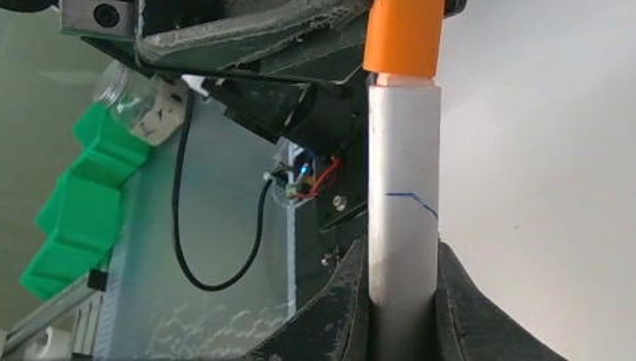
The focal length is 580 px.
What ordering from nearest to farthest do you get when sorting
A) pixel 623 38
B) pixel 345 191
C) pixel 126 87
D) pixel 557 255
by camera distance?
pixel 557 255, pixel 623 38, pixel 345 191, pixel 126 87

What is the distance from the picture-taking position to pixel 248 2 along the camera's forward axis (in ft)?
0.42

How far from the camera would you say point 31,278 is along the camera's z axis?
35.42 inches

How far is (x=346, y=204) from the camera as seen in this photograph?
0.53m

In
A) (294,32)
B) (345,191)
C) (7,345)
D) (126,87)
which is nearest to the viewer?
(294,32)

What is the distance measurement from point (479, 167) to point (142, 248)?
1.736ft

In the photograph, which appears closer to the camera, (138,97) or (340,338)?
(340,338)

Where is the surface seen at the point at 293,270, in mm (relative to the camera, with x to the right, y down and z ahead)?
(-21, 85, 559)

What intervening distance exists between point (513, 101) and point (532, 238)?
0.402 ft

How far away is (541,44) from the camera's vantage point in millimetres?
450

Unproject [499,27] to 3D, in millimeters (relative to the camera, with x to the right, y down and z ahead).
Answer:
(161, -136, 495)

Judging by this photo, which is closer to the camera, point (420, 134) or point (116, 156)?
point (420, 134)

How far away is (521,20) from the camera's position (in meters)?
0.48

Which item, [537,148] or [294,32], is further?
[537,148]

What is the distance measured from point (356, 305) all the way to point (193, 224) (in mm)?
662

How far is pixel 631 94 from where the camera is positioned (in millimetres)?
370

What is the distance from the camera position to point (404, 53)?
9.4 cm

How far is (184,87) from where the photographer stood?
0.90 meters

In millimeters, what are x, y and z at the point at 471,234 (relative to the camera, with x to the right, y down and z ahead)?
(116, 40, 425)

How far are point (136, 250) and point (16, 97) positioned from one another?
109.1 cm

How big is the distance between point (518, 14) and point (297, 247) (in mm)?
297

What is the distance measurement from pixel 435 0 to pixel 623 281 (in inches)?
11.74

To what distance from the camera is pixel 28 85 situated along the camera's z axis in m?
1.73
